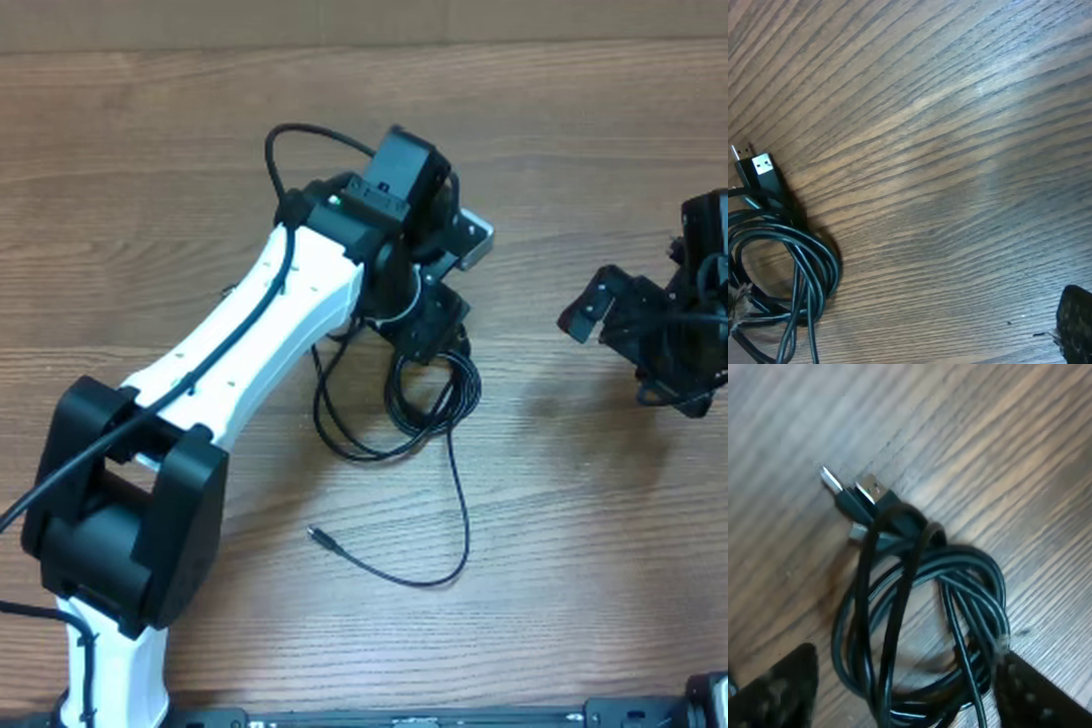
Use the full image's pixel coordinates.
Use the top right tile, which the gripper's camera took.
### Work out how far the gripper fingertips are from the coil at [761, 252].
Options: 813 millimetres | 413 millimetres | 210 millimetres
210 millimetres

